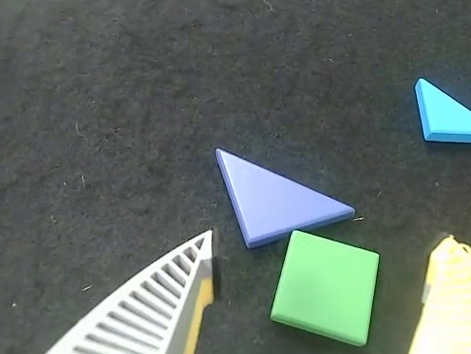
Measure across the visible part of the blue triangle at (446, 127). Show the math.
Real size ≈ 2.2 cm
Endpoints: (437, 142), (462, 105)
Size in the image = √((462 - 437)² + (142 - 105)²) = 45 px
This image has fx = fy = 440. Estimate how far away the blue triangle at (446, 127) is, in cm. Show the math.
Depth = focal length · real size / size in the image = 440 · 2.2 / 45 = 21.5 cm
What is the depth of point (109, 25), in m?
0.245
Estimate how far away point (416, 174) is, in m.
0.200
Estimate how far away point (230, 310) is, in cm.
16.8
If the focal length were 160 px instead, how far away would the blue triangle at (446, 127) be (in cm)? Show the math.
Depth = focal length · real size / size in the image = 160 · 2.2 / 45 = 7.8 cm
